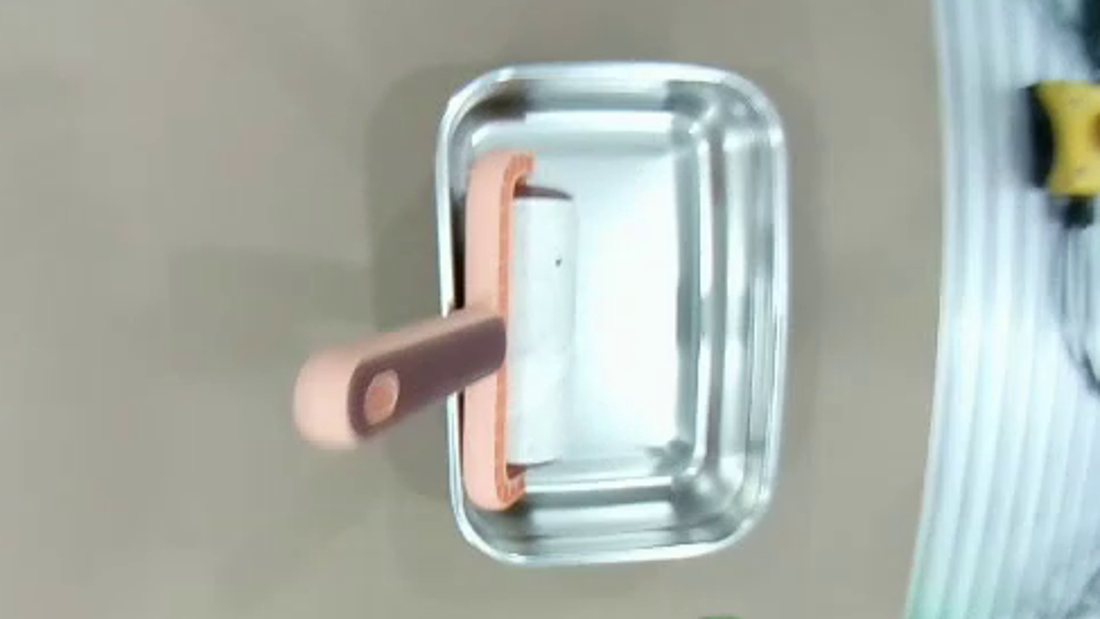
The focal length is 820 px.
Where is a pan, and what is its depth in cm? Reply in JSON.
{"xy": [726, 405], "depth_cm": 34.0}
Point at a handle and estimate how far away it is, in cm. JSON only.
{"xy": [398, 376], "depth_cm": 20.5}
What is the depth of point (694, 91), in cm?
28.1
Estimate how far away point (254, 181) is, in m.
0.324
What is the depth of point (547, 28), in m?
0.313
